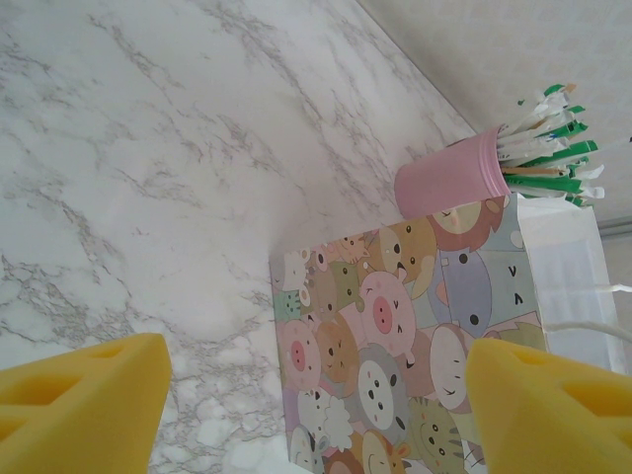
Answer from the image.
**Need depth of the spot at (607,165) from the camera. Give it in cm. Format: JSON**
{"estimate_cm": 75.4}

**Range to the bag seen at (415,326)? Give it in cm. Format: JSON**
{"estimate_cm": 25.9}

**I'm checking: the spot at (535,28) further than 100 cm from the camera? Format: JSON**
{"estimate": false}

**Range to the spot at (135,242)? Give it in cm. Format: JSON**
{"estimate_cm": 34.0}

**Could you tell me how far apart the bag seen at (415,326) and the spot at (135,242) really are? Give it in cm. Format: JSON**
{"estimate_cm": 24.6}

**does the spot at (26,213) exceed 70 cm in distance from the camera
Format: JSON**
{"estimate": false}

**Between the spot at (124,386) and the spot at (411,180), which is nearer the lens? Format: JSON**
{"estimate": "spot at (124,386)"}

